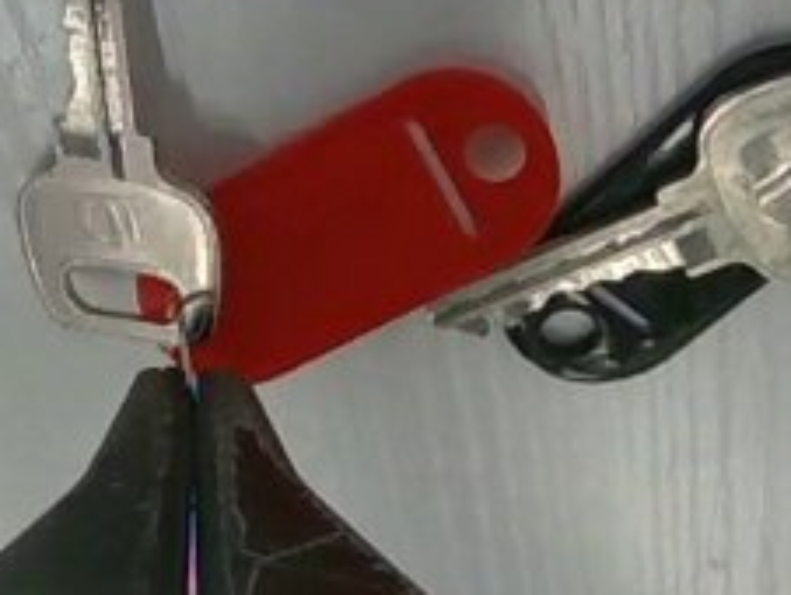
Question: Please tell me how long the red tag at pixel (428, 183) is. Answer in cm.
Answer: 3.9 cm

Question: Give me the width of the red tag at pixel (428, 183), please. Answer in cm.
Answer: 2.3 cm

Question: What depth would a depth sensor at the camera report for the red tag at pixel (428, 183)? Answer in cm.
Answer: 14.4 cm

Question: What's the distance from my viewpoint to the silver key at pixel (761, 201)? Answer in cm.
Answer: 13.9 cm

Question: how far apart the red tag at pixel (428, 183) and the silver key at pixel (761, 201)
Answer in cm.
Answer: 3.4 cm

